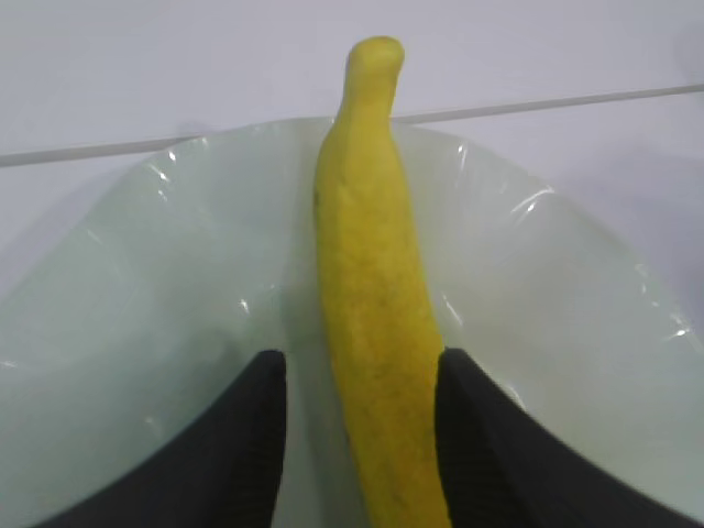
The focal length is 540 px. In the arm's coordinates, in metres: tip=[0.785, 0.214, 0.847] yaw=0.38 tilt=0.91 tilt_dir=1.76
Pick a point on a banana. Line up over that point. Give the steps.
Banana: pixel (374, 309)
Spot straight below the gripper: (306, 446)
Error right in the picture ≈ 0.015 m
Error up in the picture ≈ 0.038 m
Picture right, in the arm's axes = (cos(yaw), sin(yaw)) = (cos(0.38), sin(0.38)) = (0.929, 0.371)
Picture up, in the arm's axes = (-sin(yaw), cos(yaw)) = (-0.371, 0.929)
Move = error right · picture right + error up · picture up = 0.015 · (0.929, 0.371) + 0.038 · (-0.371, 0.929) = (0.000, 0.041) m
Goal = tip + move = (0.785, 0.214) + (0.000, 0.041) = (0.785, 0.255) m
Distance to move = √(0.000² + 0.041²) = 0.041 m
Already lined up (within 0.02 m)? 0.041 ≥ 0.02, so no
